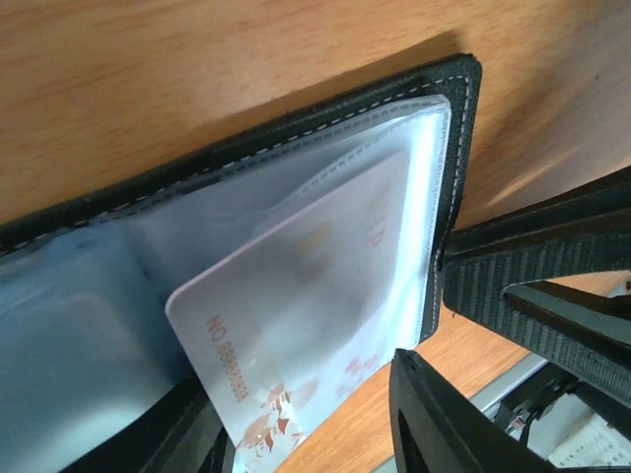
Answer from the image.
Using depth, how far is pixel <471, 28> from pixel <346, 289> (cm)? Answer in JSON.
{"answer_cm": 6.3}

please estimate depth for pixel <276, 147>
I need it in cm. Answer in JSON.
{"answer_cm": 6.9}

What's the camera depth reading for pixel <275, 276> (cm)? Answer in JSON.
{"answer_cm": 7.6}

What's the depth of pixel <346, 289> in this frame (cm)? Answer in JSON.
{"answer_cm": 9.3}

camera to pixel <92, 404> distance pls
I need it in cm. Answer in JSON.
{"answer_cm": 7.2}

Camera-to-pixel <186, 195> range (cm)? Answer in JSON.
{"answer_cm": 6.3}

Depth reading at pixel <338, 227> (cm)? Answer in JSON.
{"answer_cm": 8.1}

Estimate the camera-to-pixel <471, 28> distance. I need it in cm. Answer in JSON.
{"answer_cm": 7.9}

